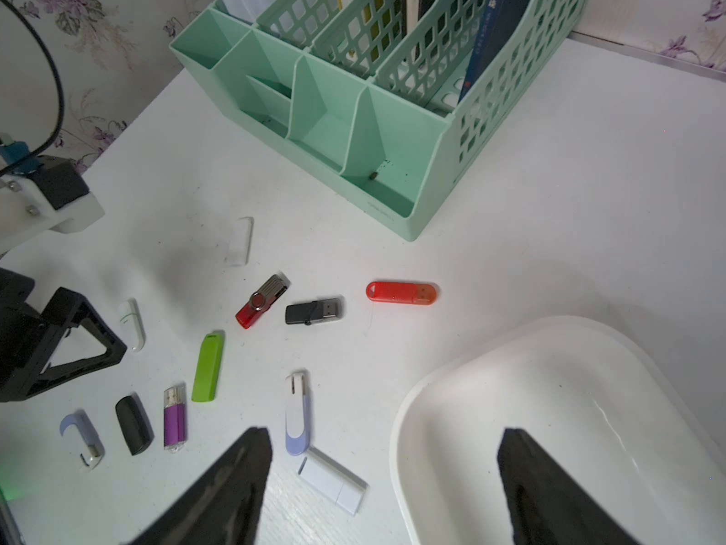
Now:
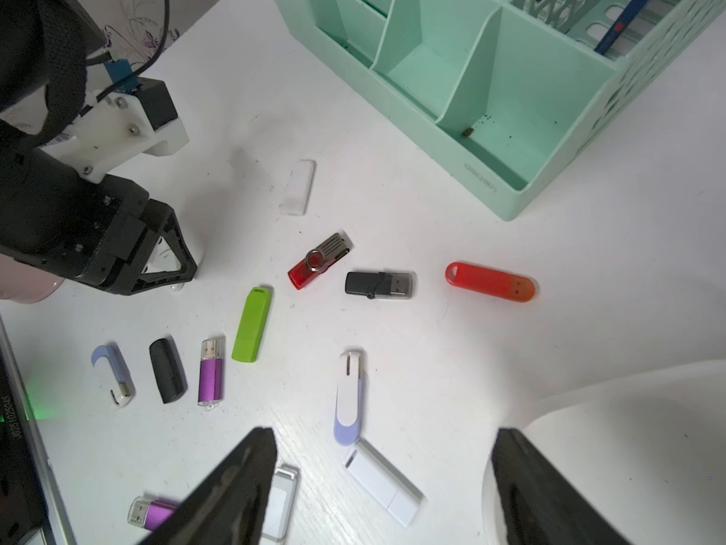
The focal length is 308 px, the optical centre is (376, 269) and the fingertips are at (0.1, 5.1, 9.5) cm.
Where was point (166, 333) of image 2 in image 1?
[131, 391]
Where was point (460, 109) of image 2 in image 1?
[358, 160]
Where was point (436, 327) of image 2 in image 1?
[364, 338]
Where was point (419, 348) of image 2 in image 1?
[352, 358]
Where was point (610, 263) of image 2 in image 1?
[490, 261]
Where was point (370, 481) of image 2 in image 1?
[320, 481]
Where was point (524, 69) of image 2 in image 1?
[396, 126]
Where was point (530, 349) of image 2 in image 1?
[438, 341]
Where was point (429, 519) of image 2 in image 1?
[373, 503]
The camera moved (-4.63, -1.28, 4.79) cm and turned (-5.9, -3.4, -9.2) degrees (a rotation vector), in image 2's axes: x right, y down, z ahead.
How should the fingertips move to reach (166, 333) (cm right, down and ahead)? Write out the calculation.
Same point in image 1: (131, 391)
Lens distortion: small, but non-square pixels can throw off triangulation
Depth by eye ≈ 27.7 cm
Right of the camera ≈ -18.9 cm
Down from the camera ≈ 5.4 cm
Offset = (right, down, depth) - fingertips = (-18.9, 5.4, 27.7) - (0.1, 5.1, 9.5) = (-19.0, 0.3, 18.2) cm
Would closing now pinch that exact spot? no
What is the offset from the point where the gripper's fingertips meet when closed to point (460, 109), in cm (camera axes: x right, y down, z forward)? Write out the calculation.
Same point in image 1: (358, 160)
Lens distortion: small
Corrected for the turn = (358, 160) rotated by (5.9, 3.4, 9.2) degrees = (397, 123)
Disparity in x = 397 - 460 = -63 px
Pixels from centre = 397 - 376 = 21 px
Depth = (focal length × move right - pixels from centre × move ahead) / disparity = (308 × (-4.63) - 21 × 4.79) / (-63) = (-1426.04 - 100.59) / (-63) = -1526.63 / (-63) = 24.2 cm
Right of the camera ≈ 6.6 cm
Down from the camera ≈ -11.8 cm
Offset = (right, down, depth) - fingertips = (6.6, -11.8, 24.2) - (0.1, 5.1, 9.5) = (6.5, -16.9, 14.7) cm
Would closing now pinch that exact spot? no
